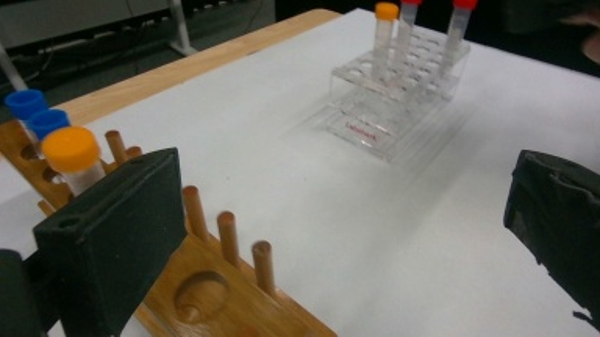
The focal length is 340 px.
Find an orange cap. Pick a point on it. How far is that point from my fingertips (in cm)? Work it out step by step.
Where the fingertips would meet: at (343, 169), depth ≈ 11.2 cm
Orange cap: at (69, 145), depth ≈ 15.1 cm
Ahead = object depth − fingertip depth = 15.1 − 11.2 = 3.9 cm
Right of the fingertips ≈ -11.9 cm
Down from the fingertips ≈ -0.8 cm
Total distance = √(ahead² + right² + down²) = √(3.9² + (-11.9)² + (-0.8)²) = 12.5 cm
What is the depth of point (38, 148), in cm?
20.0
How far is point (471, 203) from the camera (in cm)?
29.7
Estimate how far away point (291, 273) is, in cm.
24.1
